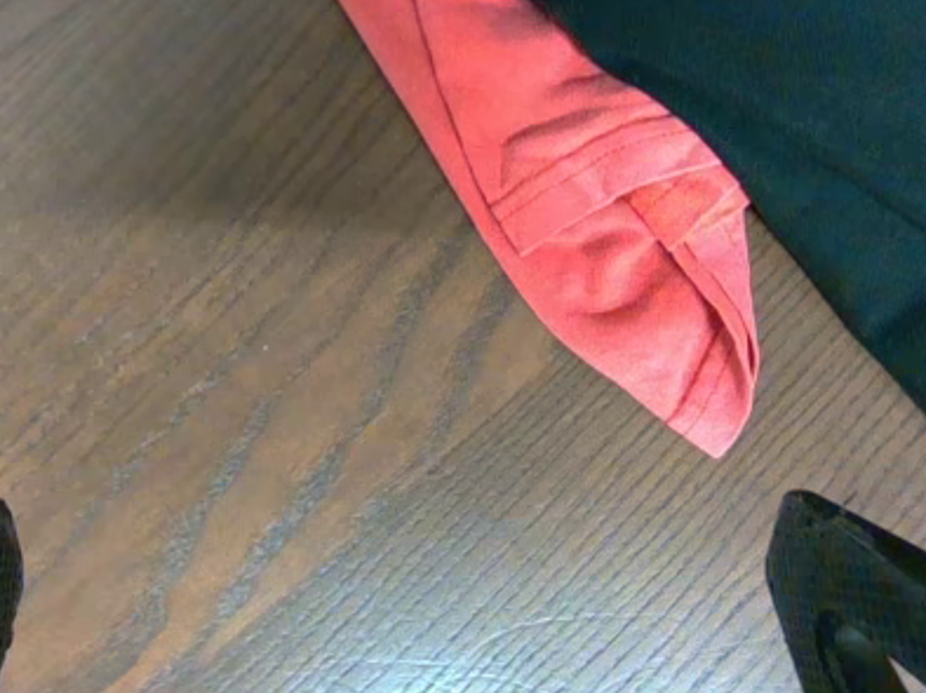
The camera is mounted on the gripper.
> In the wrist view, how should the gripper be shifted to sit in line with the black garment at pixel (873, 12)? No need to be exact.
right: 14 centimeters, then up: 5 centimeters
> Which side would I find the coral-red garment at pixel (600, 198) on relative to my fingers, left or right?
right
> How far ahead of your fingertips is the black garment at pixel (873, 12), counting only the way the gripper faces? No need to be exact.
17 centimeters
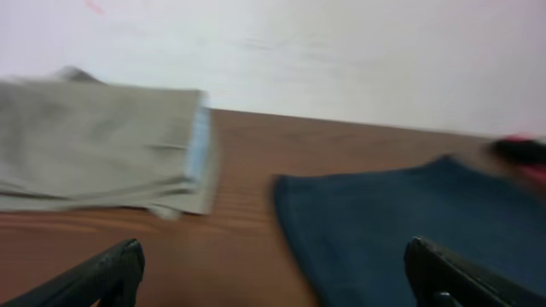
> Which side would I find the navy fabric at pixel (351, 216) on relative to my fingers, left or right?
right
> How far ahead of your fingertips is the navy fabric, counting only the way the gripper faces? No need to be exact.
22 centimeters
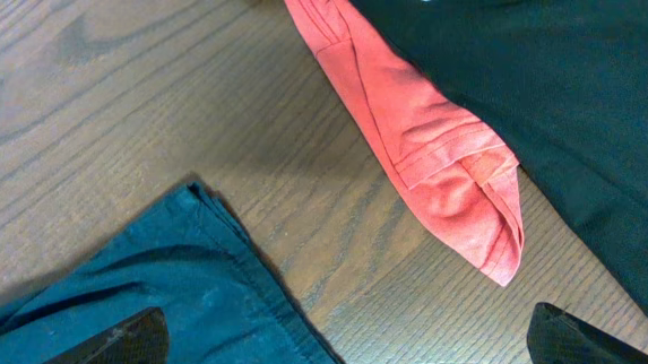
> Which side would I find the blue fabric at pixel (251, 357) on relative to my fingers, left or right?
left
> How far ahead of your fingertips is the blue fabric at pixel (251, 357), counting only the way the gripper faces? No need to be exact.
9 centimeters
